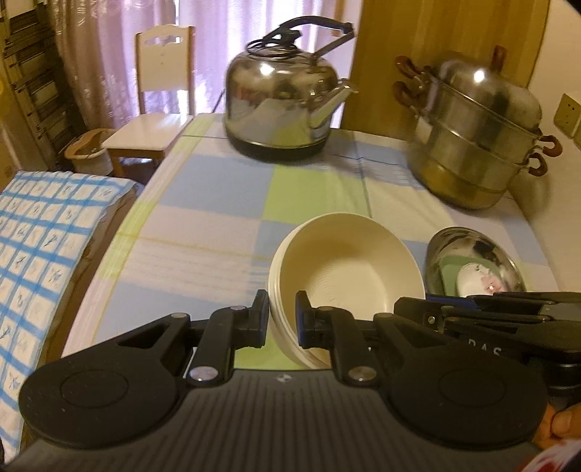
The camera is separated from the steamer pot at x=479, y=134 by 35.3 cm.
Measured point to point, the kettle at x=283, y=105 and the steamer pot at x=479, y=134 are 34.5 cm apart.
From the lens, the kettle at x=283, y=105 is about 42.6 cm away.
The direct distance between the point at x=382, y=306 and the point at x=357, y=111 works out to 54.8 cm.
The depth of the point at x=195, y=86 is 134.3 cm.
The distance from the camera to the point at x=357, y=111 is 60.7 cm.
The point at x=134, y=73 lies at a distance from the point at x=404, y=415 of about 188.3 cm.
Judging by eye, the point at x=134, y=73 is 128.1 cm from the camera.
